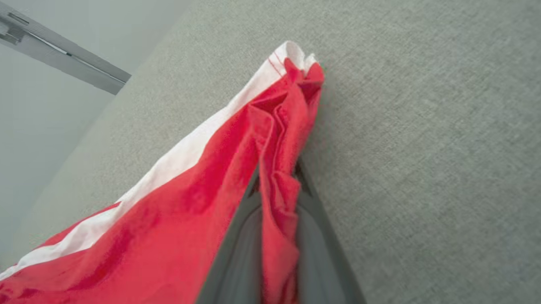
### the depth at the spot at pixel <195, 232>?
14.7 cm

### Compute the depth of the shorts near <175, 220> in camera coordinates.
15.6 cm

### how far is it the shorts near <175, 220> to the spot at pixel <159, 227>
1.4 cm

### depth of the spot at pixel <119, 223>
16.8 cm

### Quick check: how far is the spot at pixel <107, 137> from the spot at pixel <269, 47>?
22.1 cm

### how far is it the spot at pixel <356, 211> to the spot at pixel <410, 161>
3.0 cm

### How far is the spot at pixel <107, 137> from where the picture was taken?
27.9 cm

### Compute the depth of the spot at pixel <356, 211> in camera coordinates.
10.7 cm

